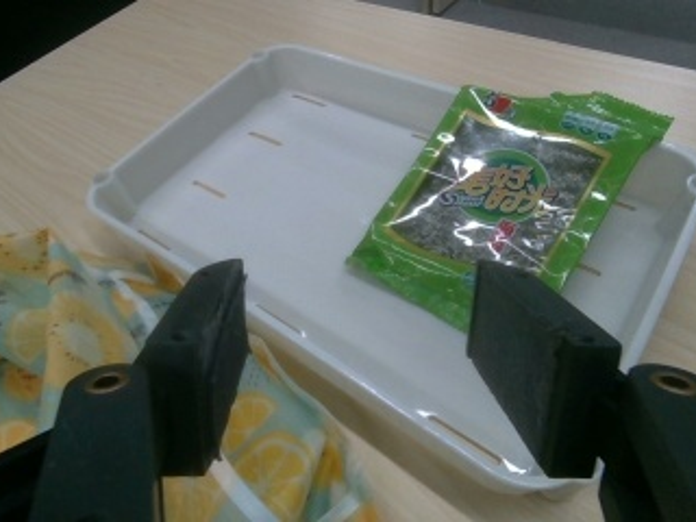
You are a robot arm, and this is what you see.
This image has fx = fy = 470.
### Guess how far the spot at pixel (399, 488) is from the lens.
~21.4 cm

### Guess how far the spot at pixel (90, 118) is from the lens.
~41.7 cm

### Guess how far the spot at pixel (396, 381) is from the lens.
~24.2 cm

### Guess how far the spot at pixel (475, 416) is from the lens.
~22.8 cm

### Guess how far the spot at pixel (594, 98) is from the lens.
~27.7 cm

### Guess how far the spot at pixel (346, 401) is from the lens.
~23.9 cm

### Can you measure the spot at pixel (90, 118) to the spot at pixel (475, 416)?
~40.7 cm

